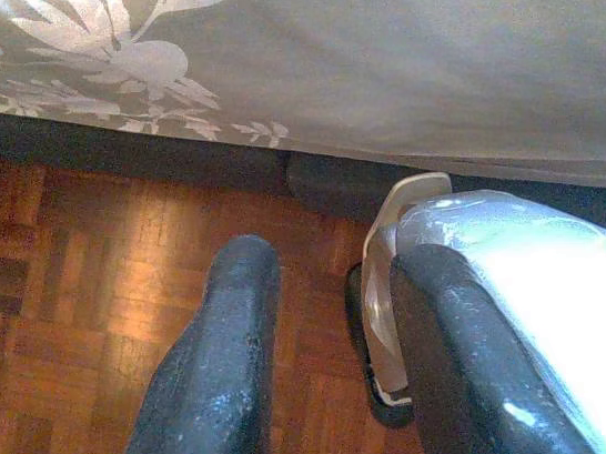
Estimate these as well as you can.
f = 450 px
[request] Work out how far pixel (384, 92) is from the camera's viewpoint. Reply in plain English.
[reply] Approximately 21.6 centimeters.
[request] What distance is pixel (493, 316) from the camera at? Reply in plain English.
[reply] Approximately 6.9 centimeters.
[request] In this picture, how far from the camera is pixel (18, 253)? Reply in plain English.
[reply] 65.8 centimeters or so.
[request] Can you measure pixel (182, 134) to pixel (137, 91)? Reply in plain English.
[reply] My estimate is 7.3 centimeters.
